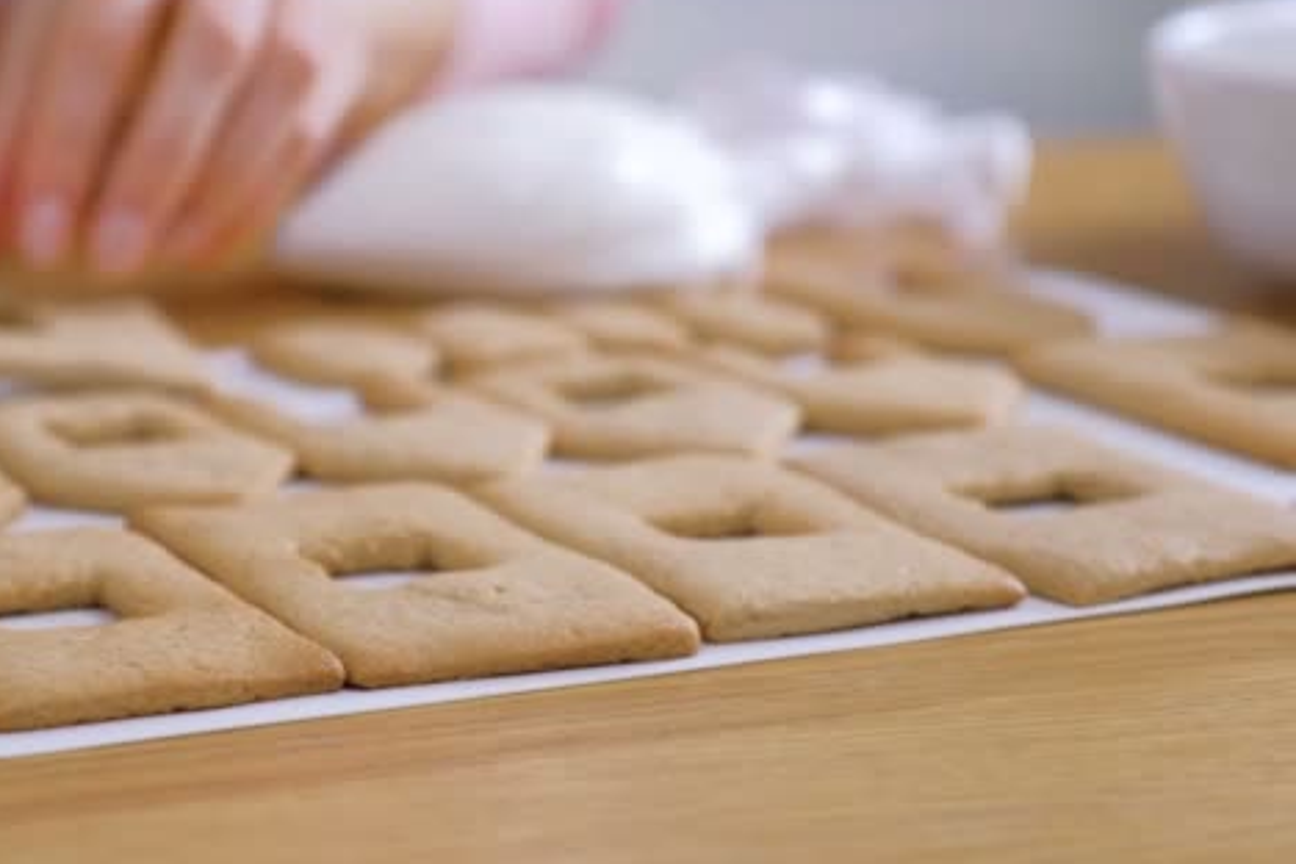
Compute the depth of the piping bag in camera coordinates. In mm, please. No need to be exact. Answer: 1037 millimeters
